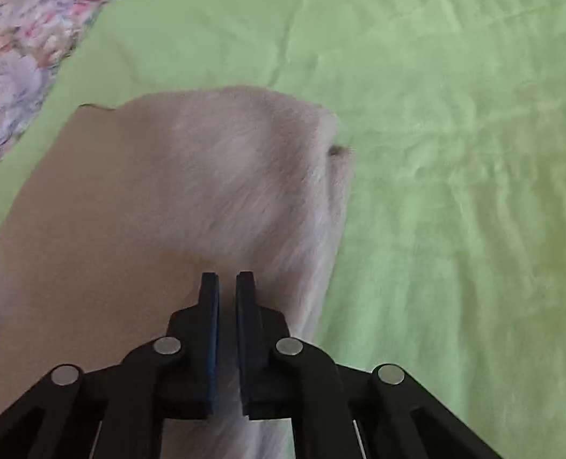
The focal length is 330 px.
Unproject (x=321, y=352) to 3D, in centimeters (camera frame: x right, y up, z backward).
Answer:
(1.0, -3.0, -7.8)

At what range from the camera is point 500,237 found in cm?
14.0

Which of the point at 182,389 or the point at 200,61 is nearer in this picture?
the point at 182,389

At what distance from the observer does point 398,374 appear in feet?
0.239

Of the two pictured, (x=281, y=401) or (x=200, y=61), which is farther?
(x=200, y=61)

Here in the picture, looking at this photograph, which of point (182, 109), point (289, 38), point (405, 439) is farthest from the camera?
point (289, 38)

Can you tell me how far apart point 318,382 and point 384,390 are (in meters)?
0.016

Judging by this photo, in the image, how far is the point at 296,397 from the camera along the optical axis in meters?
0.069

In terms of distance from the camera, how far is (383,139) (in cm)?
18.4

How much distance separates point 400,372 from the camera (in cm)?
7.3

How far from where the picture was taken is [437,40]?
0.649 feet

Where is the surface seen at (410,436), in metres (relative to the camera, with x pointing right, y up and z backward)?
(0.028, -0.043, -0.055)

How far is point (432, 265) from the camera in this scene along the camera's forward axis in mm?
146

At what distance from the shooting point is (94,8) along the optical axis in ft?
1.297

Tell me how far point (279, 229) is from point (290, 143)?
0.040 meters

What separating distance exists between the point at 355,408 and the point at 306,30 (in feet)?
0.863

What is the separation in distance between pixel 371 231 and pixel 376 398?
10.1cm

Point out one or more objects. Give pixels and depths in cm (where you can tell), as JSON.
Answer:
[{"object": "garment", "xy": [173, 208]}, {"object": "green sheet", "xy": [469, 164], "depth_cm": 16.3}]
